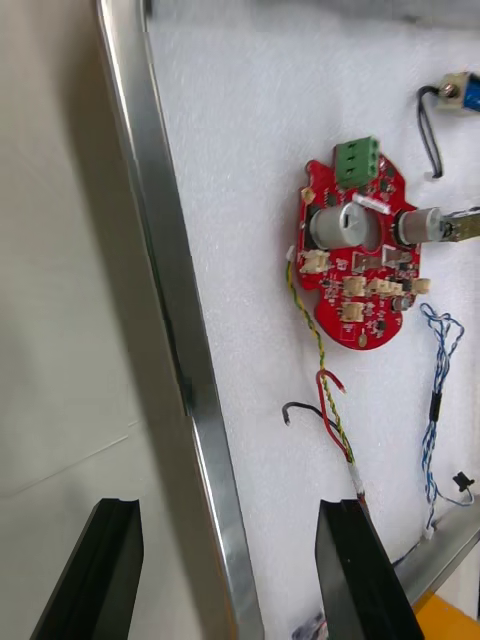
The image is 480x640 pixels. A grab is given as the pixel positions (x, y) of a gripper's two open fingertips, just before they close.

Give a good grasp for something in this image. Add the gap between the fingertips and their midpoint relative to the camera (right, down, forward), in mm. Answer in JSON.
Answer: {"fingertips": [[301, 222], [363, 246]], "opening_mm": 46, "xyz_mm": [49, -40, 186]}

